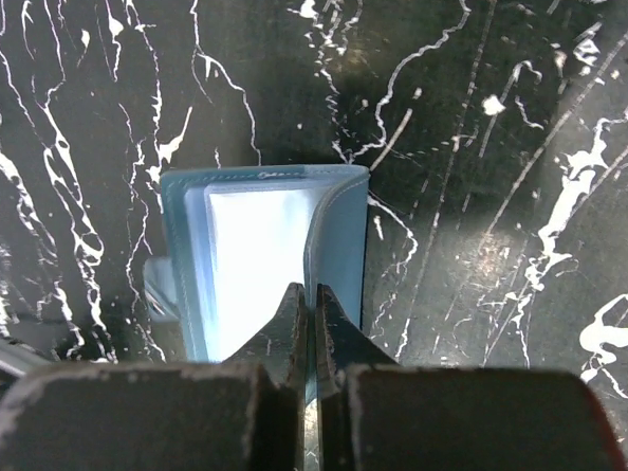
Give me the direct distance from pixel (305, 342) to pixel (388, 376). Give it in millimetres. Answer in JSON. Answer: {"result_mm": 64}
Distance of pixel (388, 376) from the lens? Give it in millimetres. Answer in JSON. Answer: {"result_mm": 34}
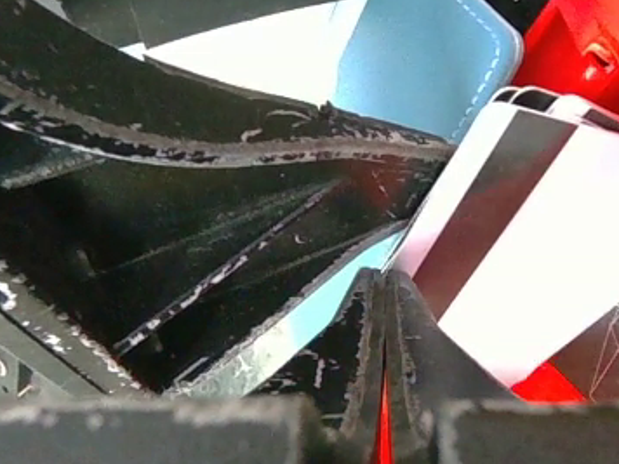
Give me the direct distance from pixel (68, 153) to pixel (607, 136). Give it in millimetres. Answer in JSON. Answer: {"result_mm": 87}
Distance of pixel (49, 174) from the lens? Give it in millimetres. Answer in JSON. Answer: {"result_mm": 88}
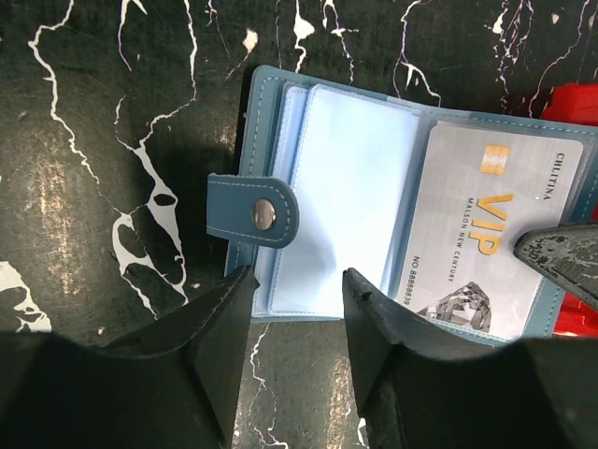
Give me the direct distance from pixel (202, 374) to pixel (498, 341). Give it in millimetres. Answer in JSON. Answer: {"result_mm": 137}
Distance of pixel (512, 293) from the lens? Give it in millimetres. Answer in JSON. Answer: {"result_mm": 153}
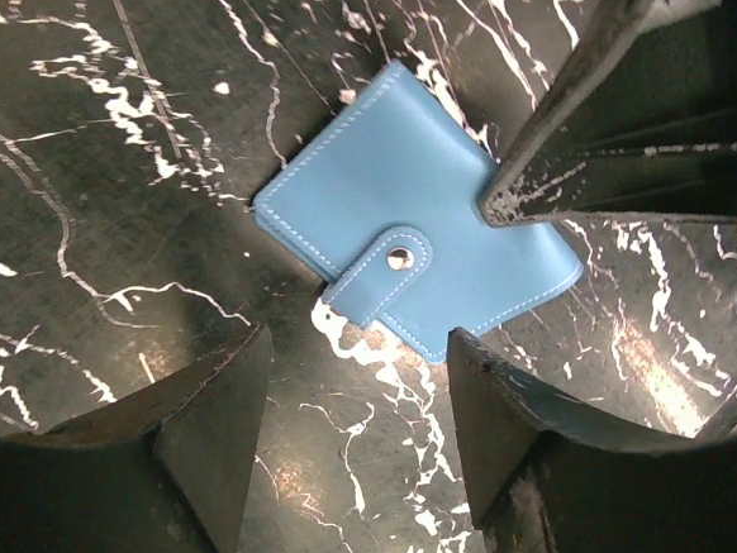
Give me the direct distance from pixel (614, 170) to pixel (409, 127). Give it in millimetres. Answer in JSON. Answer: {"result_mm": 63}
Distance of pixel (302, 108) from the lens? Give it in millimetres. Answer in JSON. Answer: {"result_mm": 194}
